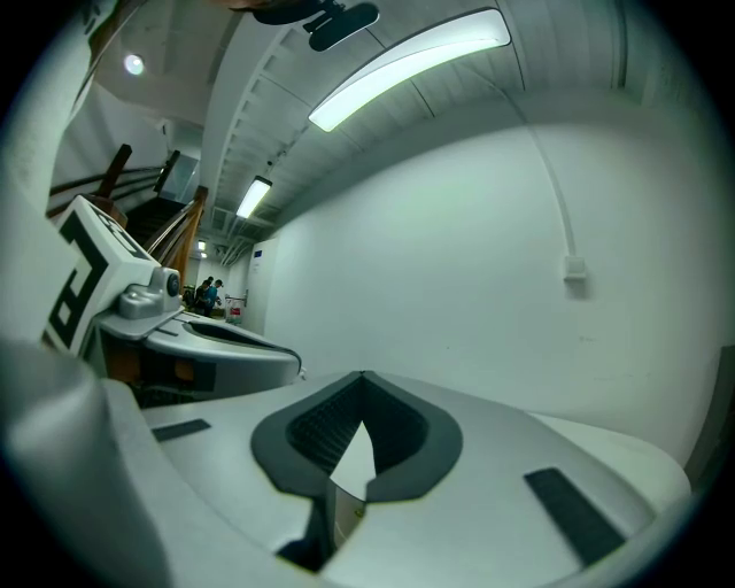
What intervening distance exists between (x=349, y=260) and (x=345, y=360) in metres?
0.724

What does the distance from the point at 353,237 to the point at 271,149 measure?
4.545 ft

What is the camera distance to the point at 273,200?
2.394 m

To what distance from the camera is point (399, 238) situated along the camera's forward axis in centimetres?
100.0

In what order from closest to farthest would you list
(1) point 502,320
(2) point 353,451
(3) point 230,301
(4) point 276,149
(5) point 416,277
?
(2) point 353,451 < (1) point 502,320 < (5) point 416,277 < (4) point 276,149 < (3) point 230,301

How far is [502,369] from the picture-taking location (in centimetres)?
56.2

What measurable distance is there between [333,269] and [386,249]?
0.524 metres

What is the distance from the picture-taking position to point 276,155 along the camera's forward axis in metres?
1.470

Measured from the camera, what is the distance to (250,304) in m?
2.807

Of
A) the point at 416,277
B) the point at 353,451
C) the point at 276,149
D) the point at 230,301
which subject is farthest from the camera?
the point at 230,301

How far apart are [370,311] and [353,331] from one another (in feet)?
0.647

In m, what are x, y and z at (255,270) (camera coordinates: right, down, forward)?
(-2.074, -0.385, 2.905)

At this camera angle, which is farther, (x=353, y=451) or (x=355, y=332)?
(x=355, y=332)

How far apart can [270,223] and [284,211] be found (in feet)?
1.517

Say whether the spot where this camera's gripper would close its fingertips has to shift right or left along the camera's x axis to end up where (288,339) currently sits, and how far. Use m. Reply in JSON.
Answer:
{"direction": "left", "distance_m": 0.856}

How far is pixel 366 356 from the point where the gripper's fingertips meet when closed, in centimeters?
99.9

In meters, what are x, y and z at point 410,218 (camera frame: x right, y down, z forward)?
(0.257, -0.426, 0.963)

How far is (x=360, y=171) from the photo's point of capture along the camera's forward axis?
1372 mm

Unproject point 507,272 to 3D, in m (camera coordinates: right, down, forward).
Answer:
(0.582, -0.076, 0.606)

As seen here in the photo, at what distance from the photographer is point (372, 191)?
47.91 inches

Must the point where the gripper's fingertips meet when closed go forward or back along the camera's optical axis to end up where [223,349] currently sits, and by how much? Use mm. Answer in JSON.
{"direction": "back", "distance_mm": 30}

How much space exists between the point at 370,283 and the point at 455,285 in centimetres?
52.6

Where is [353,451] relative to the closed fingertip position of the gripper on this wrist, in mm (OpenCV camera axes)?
(-28, 356, 241)

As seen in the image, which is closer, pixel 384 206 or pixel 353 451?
pixel 353 451

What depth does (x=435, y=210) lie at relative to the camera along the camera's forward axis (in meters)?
0.858

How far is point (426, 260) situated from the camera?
0.866 meters

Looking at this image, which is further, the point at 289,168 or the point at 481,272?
the point at 289,168
